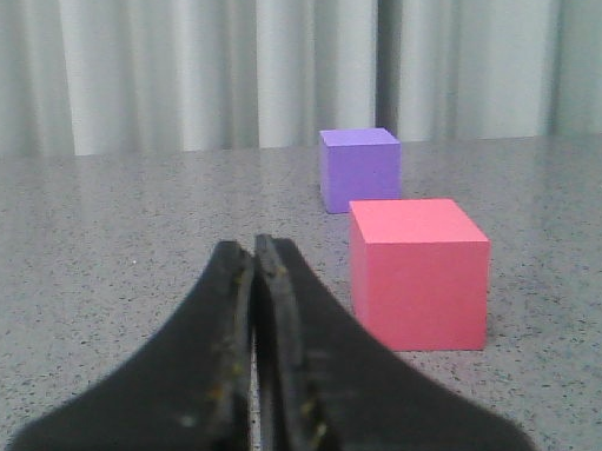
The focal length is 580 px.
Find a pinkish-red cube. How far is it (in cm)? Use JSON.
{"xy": [418, 273], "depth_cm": 29.0}
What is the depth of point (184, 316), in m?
0.087
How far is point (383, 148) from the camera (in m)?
0.480
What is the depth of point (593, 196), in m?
0.510
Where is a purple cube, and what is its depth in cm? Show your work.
Pixel: (359, 167)
Edge pixels: (321, 172), (401, 169)
Apparent size = sqrt((401 - 321)**2 + (172 - 169)**2) = 80 px
Physical size ~ 6.7 cm
Depth = focal length * physical size / apparent size = 580 * 6.7 / 80 = 48.6 cm
